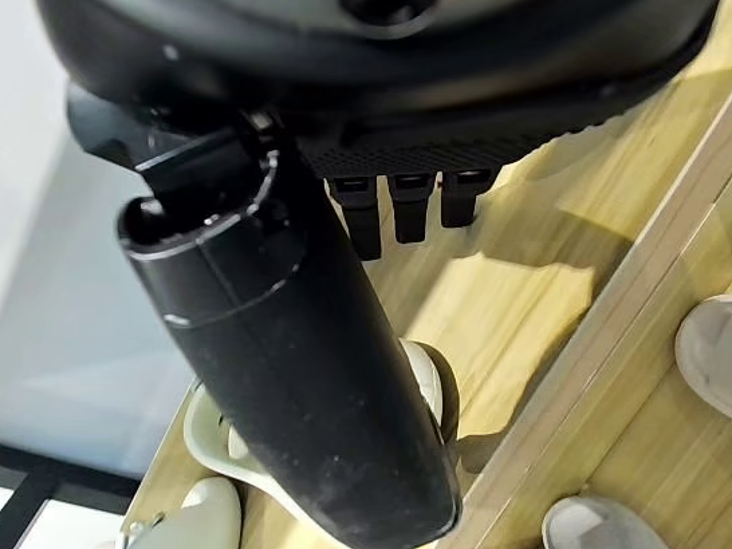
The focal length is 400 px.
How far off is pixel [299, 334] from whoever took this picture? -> about 6.2 cm
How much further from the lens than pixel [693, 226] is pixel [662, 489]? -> about 28.6 cm
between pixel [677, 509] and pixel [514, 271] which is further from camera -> pixel [677, 509]
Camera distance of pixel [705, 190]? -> about 12.1 cm
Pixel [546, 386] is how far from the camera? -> about 13.2 cm
